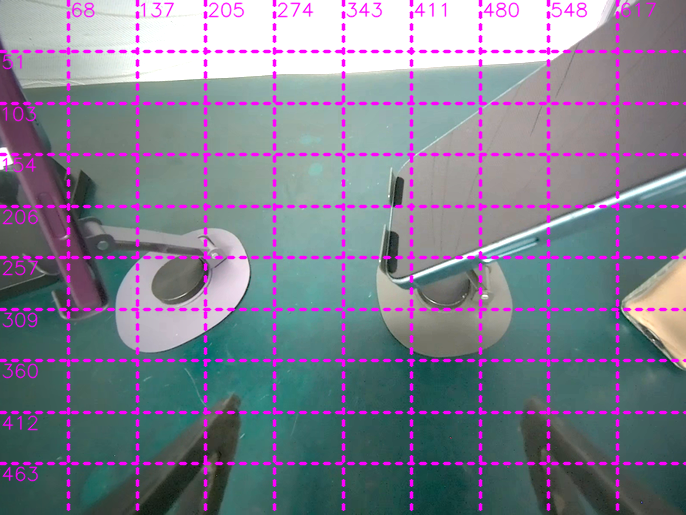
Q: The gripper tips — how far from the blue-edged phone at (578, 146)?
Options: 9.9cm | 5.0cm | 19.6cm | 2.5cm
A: 9.9cm
